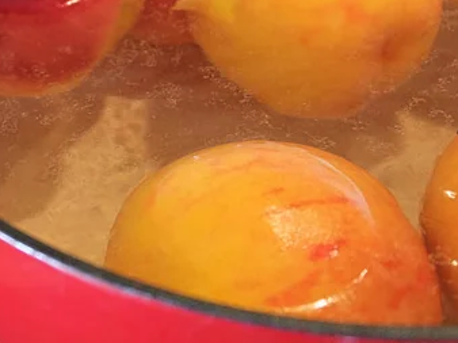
**Which one is closer up, the surface at (283,6) or the peach at (278,236)?**
peach at (278,236)

**Would the surface at (403,243) be farther from the viewpoint than the surface at (394,44)? Answer yes or no.**
No.

**How much is the distance from the surface at (283,6) to the peach at (278,236)? I need it in inches. No need to be exact.**
4

**The surface at (0,134) is how far from the camera? I need it in inches. No need to be exact.**
16

**Now find how far the surface at (403,243) is from the surface at (394,44). I need it in inches. No need to be exact.**
3

